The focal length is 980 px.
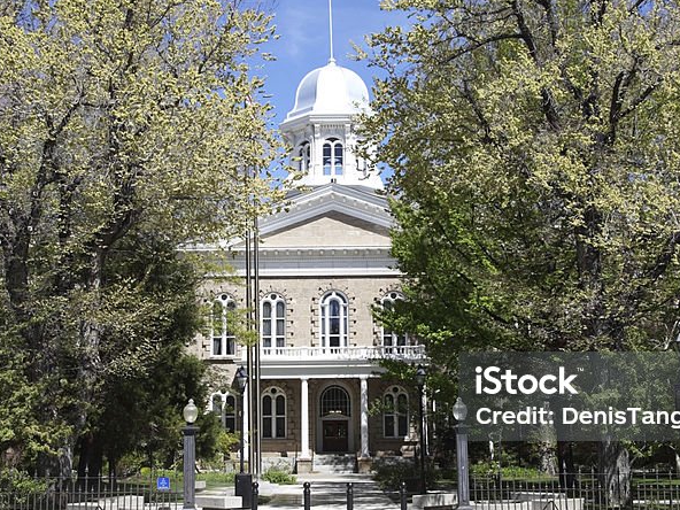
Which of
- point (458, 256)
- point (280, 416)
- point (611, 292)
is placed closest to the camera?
point (611, 292)

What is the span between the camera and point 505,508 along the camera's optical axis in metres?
23.8

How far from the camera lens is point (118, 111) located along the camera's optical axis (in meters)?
22.8

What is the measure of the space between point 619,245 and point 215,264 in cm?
1846

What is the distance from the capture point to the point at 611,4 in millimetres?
24070

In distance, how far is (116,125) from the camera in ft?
78.3

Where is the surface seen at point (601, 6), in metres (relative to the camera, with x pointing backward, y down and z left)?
(-24.19, -6.11, -6.42)

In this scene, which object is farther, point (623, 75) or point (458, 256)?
point (458, 256)

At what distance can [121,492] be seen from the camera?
2716 centimetres

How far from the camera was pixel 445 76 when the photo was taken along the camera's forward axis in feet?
83.1

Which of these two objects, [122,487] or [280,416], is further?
[280,416]

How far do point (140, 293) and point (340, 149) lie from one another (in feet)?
131

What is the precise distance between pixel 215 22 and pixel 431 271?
30.1 feet

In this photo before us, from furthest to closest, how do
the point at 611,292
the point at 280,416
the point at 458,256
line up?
the point at 280,416, the point at 458,256, the point at 611,292

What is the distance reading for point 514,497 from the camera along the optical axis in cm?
2421

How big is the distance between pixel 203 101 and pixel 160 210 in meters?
2.92

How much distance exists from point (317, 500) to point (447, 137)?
11.9 meters

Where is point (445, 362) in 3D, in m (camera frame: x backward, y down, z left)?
(-29.57, 3.24, -3.17)

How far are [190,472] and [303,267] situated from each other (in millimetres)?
29862

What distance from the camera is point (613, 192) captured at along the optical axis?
21189 mm

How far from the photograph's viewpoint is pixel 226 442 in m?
35.9

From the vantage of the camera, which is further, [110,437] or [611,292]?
[110,437]

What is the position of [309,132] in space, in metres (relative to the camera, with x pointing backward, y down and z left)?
(-65.95, -8.19, 2.04)
